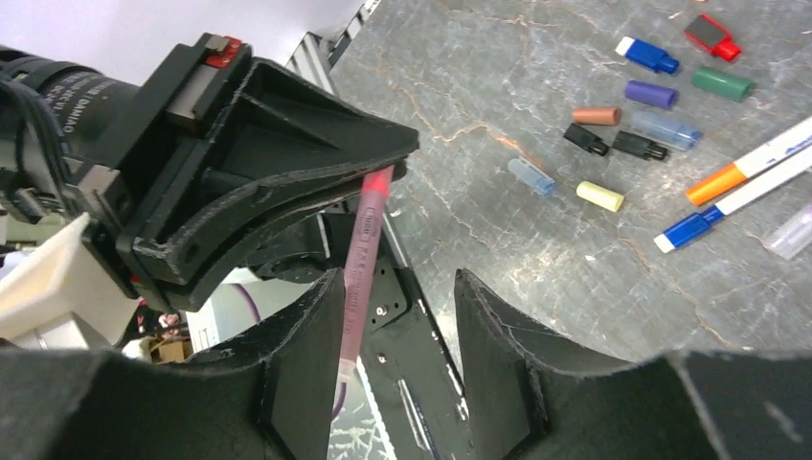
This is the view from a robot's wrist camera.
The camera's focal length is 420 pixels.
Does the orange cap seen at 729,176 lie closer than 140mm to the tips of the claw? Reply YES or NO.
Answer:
NO
